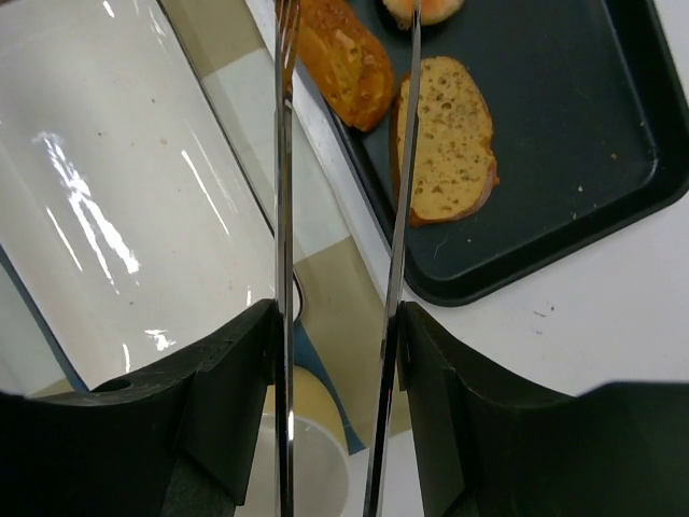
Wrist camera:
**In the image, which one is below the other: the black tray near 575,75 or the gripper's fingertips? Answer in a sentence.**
In the image, the gripper's fingertips are below the black tray near 575,75.

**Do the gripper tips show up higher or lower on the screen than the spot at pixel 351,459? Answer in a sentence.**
The gripper tips are higher in the picture.

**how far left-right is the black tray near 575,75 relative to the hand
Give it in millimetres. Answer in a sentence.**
Relative to the jaws, the side-to-side position of the black tray near 575,75 is 171 millimetres to the right.

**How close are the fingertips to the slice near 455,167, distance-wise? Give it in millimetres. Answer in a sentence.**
From the fingertips, the distance to the slice near 455,167 comes to 178 millimetres.

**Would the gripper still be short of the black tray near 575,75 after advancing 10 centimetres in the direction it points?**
yes

